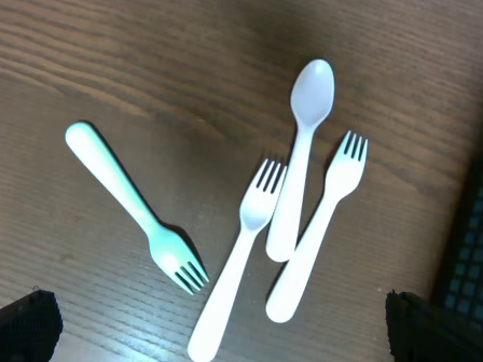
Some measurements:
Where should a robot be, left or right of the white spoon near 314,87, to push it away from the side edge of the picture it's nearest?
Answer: Right
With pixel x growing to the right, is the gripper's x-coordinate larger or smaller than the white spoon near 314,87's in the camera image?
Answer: Smaller
